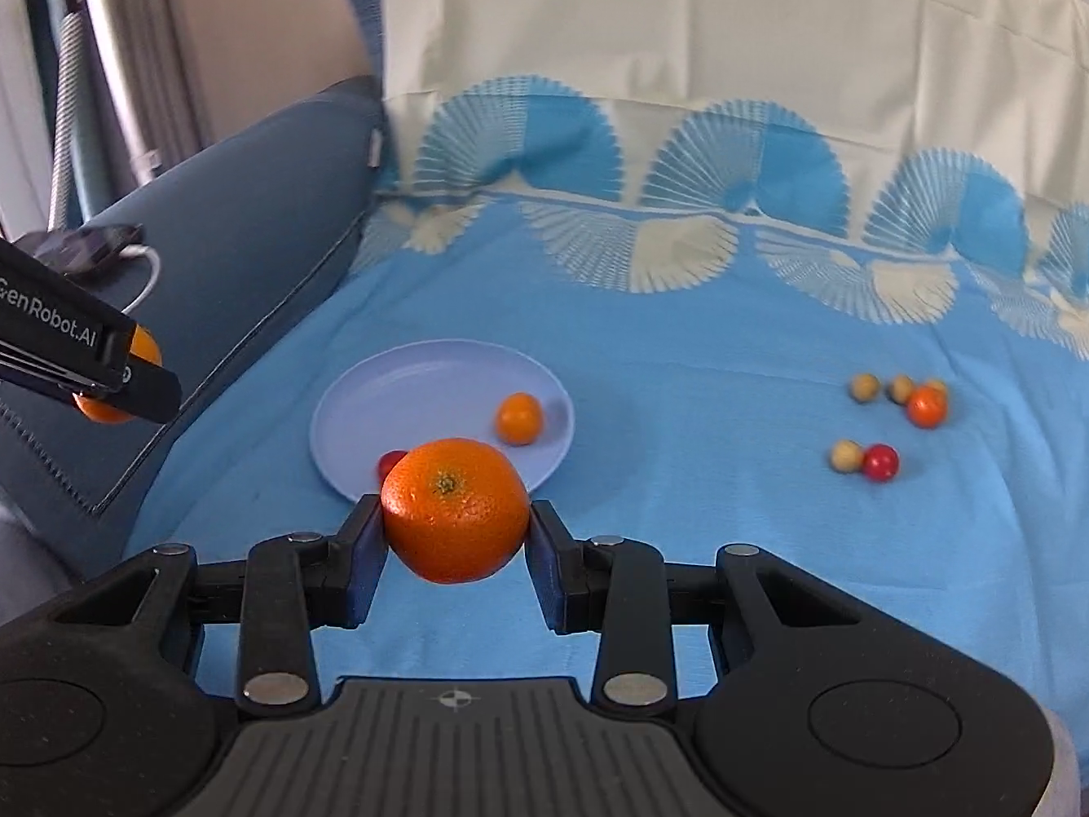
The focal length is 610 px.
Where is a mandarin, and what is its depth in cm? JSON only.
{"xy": [453, 509], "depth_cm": 12.3}
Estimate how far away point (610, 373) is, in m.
0.510
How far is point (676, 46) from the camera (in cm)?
61.2
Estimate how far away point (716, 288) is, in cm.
59.2
